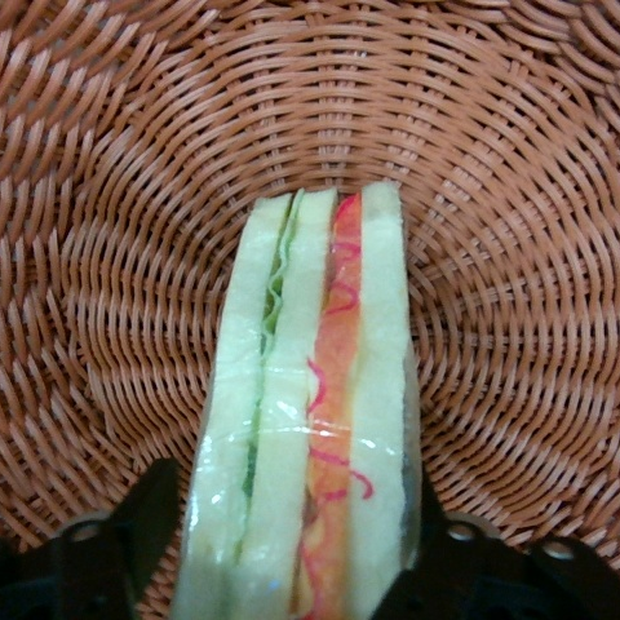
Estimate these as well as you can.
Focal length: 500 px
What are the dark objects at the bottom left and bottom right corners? black gripper jaws
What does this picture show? A plastic-wrapped sandwich with green and orange-red fillings sits between two black gripper jaws in front of a brown woven wicker basket.
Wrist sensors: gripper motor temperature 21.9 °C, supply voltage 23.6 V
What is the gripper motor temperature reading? 21.9 °C
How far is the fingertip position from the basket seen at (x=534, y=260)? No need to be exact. 11 cm away.
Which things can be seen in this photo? wrapped sandwich, wicker basket, black gripper jaws
